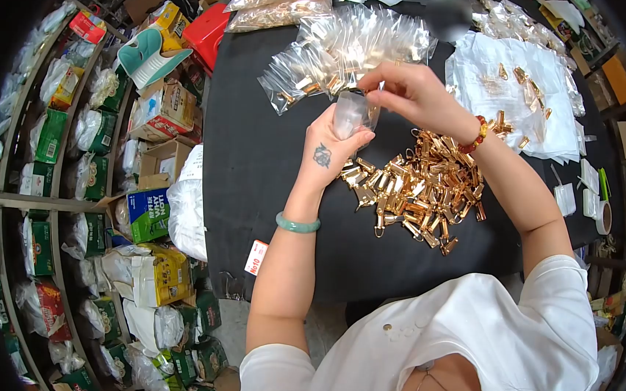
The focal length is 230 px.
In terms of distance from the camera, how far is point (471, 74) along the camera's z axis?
0.979 feet

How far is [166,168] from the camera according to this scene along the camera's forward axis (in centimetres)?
117.1

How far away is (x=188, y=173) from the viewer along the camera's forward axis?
0.422 metres

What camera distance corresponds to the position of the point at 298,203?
0.287 meters

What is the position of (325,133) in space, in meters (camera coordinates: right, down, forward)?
(0.015, -0.076, 0.271)

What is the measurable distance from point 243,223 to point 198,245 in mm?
152

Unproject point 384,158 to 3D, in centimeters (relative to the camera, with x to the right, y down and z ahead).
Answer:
(10.8, -5.8, 33.2)

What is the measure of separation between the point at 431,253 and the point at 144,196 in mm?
1003

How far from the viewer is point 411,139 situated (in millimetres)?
333

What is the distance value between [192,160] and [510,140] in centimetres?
63.6

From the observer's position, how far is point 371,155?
1.101ft

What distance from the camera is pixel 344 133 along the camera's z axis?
0.900ft

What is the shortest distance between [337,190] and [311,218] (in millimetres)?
70

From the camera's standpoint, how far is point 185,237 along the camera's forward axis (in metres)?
0.412

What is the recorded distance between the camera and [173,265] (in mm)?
793

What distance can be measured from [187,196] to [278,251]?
240 mm

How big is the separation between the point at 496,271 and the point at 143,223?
1.145 meters

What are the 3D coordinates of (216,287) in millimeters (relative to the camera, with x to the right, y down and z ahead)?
(-173, 159, 349)
